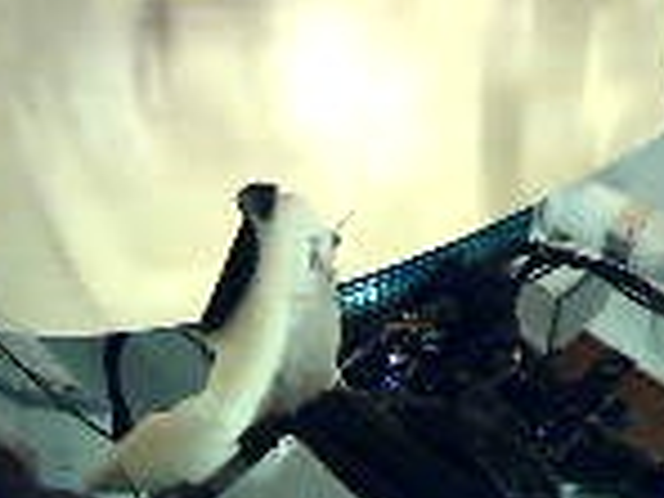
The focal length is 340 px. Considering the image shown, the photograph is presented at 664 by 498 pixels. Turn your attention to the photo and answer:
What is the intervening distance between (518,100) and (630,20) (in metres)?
0.256

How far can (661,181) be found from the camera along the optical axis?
85.6cm

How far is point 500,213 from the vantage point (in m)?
0.385

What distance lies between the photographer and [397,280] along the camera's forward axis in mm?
459

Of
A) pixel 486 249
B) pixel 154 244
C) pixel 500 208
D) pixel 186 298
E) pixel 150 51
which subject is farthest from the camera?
pixel 486 249

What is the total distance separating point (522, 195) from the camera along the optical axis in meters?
0.382

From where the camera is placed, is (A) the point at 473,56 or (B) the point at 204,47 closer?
(B) the point at 204,47

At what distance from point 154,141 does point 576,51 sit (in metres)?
0.430

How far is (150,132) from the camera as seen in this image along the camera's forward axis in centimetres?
22.1

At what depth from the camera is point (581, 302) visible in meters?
1.169

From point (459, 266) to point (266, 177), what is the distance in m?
0.332

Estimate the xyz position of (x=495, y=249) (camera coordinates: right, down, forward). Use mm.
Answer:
(241, 14, 501)

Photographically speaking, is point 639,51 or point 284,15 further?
point 639,51

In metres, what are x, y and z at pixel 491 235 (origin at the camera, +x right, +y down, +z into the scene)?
(0.225, -0.007, 0.477)

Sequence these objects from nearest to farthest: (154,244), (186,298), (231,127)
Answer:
(231,127), (154,244), (186,298)

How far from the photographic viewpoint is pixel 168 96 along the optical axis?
0.209m

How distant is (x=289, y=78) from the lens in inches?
8.66

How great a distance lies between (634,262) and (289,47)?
0.482m

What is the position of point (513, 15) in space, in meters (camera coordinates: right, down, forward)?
(0.162, -0.203, 0.227)

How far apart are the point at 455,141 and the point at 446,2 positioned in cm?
13.3

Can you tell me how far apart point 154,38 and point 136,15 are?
0.018 meters

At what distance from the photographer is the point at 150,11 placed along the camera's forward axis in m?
0.172

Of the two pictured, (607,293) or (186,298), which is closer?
(186,298)
